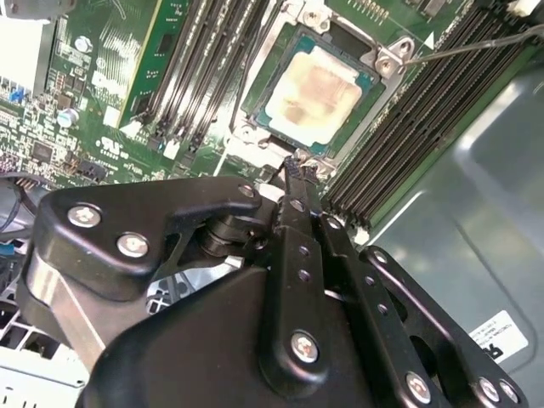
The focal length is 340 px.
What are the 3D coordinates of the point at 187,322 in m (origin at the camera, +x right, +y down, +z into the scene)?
(-0.015, 0.022, 0.063)

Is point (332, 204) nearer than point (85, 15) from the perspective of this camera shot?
No

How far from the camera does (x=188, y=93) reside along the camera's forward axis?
0.619 ft

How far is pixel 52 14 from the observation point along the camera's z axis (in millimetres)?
136

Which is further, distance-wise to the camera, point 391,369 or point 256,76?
point 256,76

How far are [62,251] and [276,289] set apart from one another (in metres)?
0.044

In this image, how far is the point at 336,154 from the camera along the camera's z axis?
208mm

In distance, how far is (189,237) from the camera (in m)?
0.099

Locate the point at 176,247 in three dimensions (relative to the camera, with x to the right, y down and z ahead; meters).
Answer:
(-0.026, 0.013, 0.095)

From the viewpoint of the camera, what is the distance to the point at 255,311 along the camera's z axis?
0.073 meters

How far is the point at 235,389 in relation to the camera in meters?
0.056

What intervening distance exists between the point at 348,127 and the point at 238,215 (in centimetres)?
11.7

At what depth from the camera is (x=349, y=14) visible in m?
0.167

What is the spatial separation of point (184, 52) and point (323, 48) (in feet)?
0.238

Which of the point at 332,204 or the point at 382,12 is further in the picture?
the point at 332,204

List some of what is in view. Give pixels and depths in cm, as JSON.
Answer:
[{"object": "grey metal case wall", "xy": [477, 187], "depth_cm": 17.9}, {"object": "white paper label", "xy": [492, 333], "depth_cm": 13.9}]

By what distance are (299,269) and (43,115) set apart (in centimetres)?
19.6

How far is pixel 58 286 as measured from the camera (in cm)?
6.7
